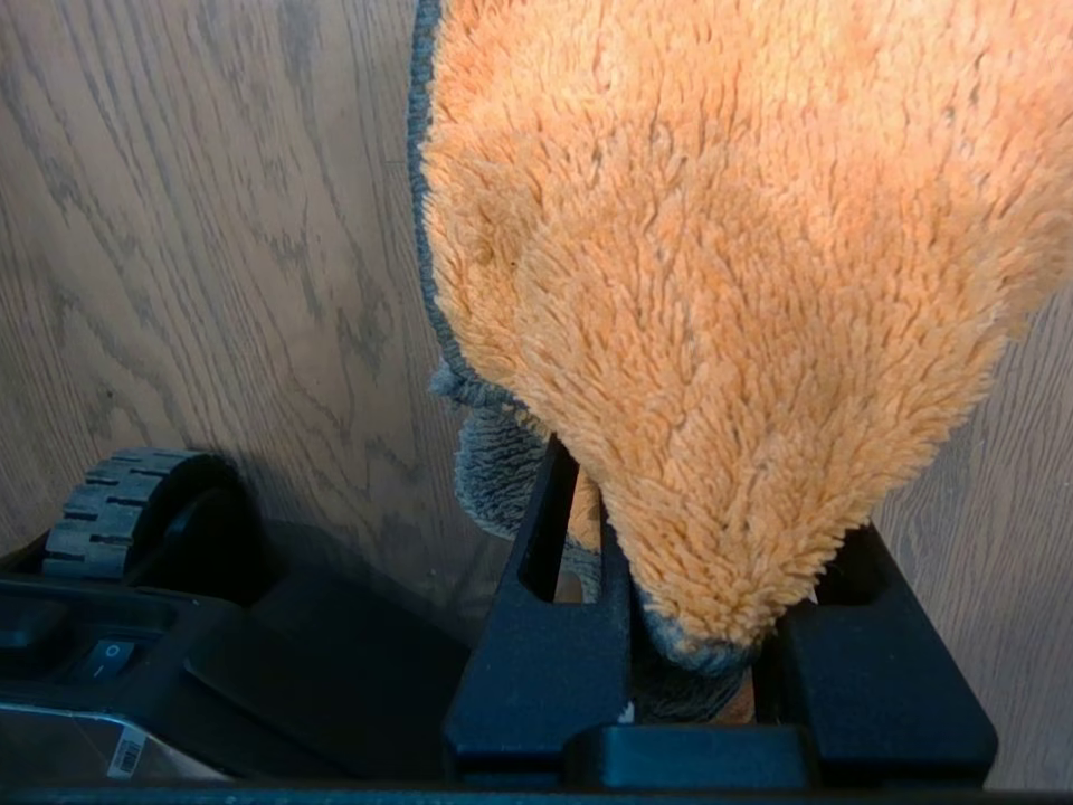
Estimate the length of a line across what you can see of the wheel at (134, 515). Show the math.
Physical span ≈ 6.5 cm
Edge pixels: (98, 464), (157, 548)
Span in the image = √((157 - 98)² + (548 - 464)²) = 103 px
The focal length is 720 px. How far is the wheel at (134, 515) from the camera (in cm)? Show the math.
Distance from the camera = focal length × physical span / span in the image = 720 × 6.5 / 103 = 45.4 cm
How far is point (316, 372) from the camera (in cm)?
49.1
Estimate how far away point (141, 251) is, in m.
0.463
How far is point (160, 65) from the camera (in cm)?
41.4
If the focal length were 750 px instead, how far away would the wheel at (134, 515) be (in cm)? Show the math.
Distance from the camera = focal length × physical span / span in the image = 750 × 6.5 / 103 = 47.3 cm
